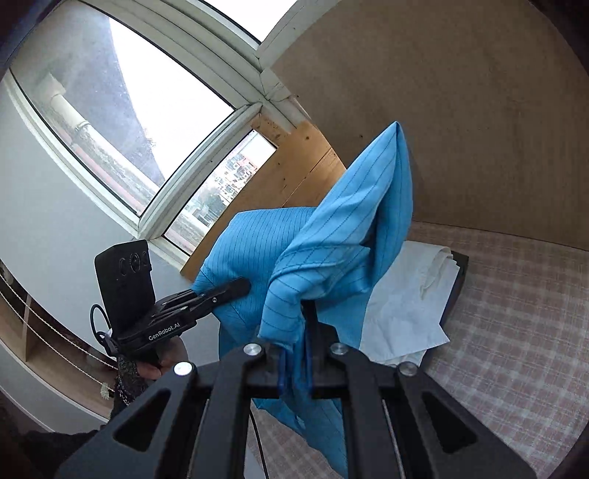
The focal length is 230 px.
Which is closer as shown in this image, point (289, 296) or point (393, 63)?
point (289, 296)

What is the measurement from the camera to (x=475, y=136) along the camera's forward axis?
19.5cm

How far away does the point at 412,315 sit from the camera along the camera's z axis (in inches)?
10.78

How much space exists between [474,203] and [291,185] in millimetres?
392

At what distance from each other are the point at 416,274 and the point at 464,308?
0.10 meters

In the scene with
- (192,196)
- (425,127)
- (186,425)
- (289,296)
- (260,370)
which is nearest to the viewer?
(186,425)

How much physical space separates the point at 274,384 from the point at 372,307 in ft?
0.87

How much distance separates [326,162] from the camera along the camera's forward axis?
54.4cm

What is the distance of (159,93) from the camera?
0.49 meters

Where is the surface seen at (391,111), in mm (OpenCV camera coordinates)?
(138, -190, 258)

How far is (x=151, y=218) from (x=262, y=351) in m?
0.51

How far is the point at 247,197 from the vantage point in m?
0.49

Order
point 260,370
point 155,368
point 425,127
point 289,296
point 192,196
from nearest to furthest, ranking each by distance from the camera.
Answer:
1. point 260,370
2. point 289,296
3. point 155,368
4. point 425,127
5. point 192,196

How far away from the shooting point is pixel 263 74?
0.41m

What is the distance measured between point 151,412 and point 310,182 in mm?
536

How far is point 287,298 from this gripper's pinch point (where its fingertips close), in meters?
0.04

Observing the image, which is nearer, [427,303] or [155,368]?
[155,368]

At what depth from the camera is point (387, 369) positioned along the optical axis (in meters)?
0.07

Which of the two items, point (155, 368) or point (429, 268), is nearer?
point (155, 368)

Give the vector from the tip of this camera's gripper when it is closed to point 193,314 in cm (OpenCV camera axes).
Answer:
(-8.9, 2.4, 4.6)

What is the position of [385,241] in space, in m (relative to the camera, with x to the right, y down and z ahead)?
(0.048, -0.002, 0.113)

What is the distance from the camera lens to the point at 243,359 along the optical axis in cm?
7.3

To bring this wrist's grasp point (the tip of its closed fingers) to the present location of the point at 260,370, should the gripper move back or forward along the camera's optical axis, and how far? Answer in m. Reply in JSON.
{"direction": "back", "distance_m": 0.057}

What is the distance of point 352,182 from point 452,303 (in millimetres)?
294

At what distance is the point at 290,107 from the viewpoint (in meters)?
0.50

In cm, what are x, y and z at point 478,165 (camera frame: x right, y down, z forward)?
(25.4, -11.0, 22.2)

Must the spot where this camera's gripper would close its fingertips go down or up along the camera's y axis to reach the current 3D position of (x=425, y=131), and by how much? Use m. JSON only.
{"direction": "up", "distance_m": 0.195}
